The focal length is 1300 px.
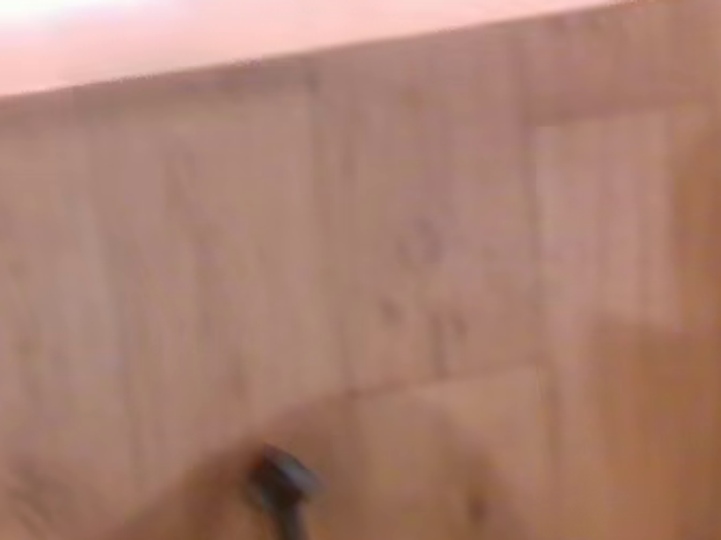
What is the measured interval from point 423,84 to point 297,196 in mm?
41

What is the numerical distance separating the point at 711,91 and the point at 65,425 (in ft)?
0.605

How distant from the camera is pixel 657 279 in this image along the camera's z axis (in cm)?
35.3

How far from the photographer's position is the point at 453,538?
35.0 cm

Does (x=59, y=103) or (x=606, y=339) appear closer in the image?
(x=59, y=103)

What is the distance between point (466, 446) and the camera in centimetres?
34.6

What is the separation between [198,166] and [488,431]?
10.5 centimetres

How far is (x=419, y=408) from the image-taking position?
1.118 ft

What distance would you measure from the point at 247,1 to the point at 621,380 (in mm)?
145

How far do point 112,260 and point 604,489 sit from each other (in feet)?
0.485

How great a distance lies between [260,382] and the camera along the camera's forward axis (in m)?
0.329

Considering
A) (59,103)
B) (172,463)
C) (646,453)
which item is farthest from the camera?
(646,453)

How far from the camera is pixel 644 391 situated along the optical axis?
0.358m

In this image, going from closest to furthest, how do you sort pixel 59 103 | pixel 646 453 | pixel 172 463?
pixel 59 103
pixel 172 463
pixel 646 453

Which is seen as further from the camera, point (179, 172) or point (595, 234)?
point (595, 234)

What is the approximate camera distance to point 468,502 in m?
0.349

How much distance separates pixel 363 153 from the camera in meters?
0.324

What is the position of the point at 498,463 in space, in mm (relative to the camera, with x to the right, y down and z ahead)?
(37, 52, 350)

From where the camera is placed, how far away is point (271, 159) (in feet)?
1.044

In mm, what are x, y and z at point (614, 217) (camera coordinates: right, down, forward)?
(66, -14, 345)

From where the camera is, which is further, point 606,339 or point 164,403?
point 606,339

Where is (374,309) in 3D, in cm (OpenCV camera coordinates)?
(0.4, 1.0, 33.3)
